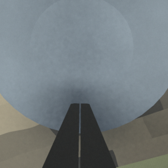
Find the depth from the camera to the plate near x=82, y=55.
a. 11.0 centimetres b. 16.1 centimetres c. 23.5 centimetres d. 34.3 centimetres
b
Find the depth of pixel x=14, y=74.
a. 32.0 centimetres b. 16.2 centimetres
b
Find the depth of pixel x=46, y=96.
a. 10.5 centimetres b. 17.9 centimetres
b
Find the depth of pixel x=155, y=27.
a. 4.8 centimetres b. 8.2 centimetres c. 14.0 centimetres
c
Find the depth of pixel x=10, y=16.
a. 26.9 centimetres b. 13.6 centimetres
b
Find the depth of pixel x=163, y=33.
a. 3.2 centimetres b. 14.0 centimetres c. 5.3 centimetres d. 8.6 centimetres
b
